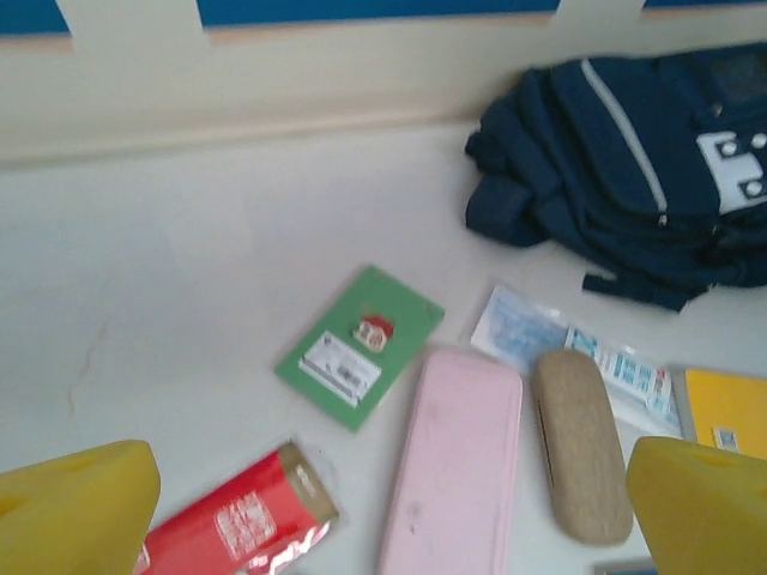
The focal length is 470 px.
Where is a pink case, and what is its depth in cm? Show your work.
Position in the image: (451, 506)
Edge pixels: (402, 460), (514, 471)
Size in pixels = sqrt((514 - 402)**2 + (471 - 460)**2) = 113 px
True size ~ 9.0 cm
Depth = focal length * true size / size in pixels = 470 * 9.0 / 113 = 37.4 cm
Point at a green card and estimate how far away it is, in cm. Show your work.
Position in the image: (350, 358)
Edge pixels: (314, 402), (404, 285)
Size in pixels = sqrt((404 - 314)**2 + (402 - 285)**2) = 148 px
True size ~ 14.4 cm
Depth = focal length * true size / size in pixels = 470 * 14.4 / 148 = 45.7 cm
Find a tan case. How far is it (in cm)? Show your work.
Position in the image: (577, 424)
Edge pixels: (564, 350), (599, 544)
Size in pixels = sqrt((599 - 564)**2 + (544 - 350)**2) = 197 px
True size ~ 15.5 cm
Depth = focal length * true size / size in pixels = 470 * 15.5 / 197 = 37.0 cm
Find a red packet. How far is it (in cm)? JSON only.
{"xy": [272, 512], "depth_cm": 36.0}
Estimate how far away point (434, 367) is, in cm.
41.4
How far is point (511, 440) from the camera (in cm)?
38.5
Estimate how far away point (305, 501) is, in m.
0.37
